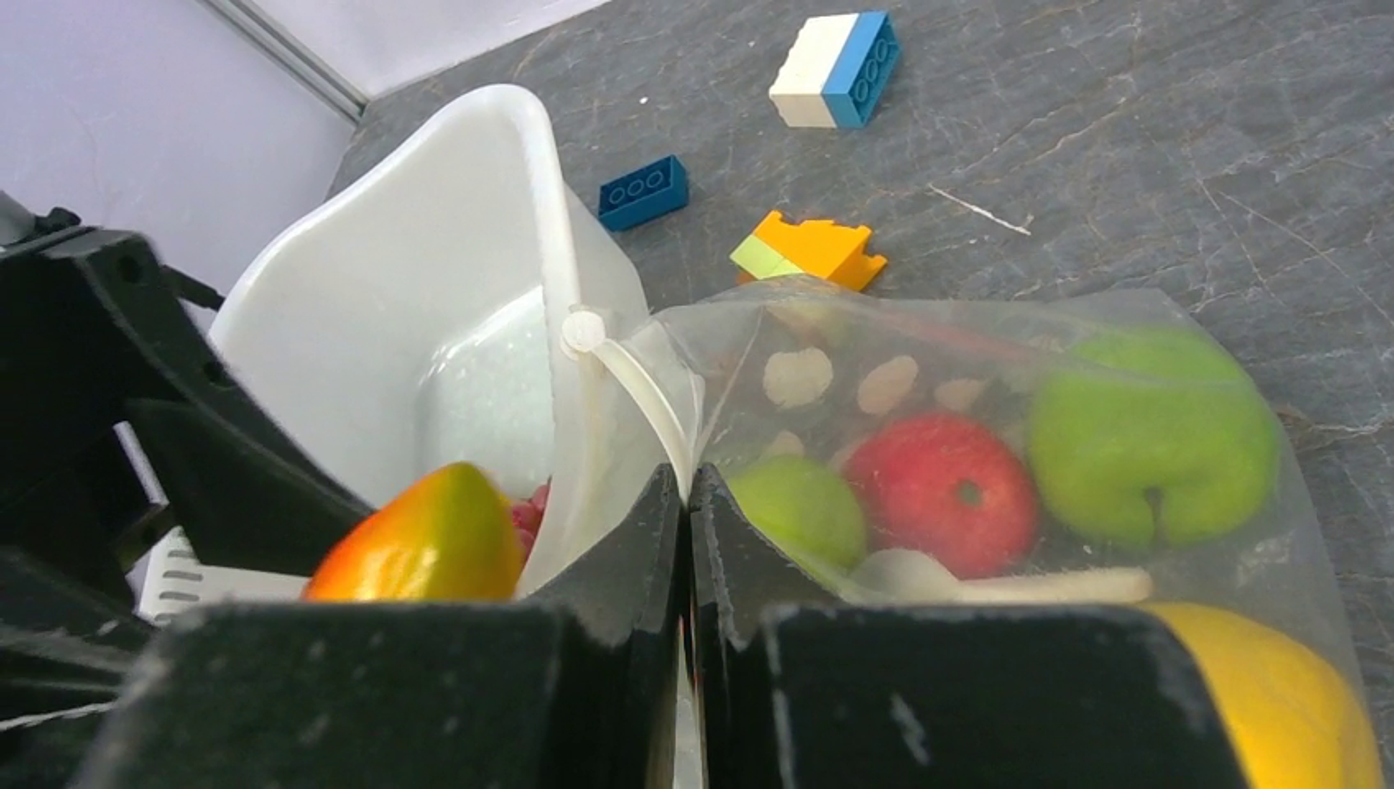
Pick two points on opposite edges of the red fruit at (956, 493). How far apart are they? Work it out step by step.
Real span: about 6.4 cm
Opposite edges: (880, 532), (1019, 461)
Apparent span = sqrt((1019 - 880)^2 + (532 - 461)^2) = 156 px
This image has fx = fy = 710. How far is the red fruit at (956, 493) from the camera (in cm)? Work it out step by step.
Depth = focal length * real span / apparent span = 710 * 6.4 / 156 = 29.1 cm
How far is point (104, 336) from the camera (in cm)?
17.3
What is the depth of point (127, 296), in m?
0.173
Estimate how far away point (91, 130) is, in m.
0.695
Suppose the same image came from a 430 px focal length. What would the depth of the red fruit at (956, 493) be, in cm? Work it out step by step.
Depth = focal length * real span / apparent span = 430 * 6.4 / 156 = 17.6 cm
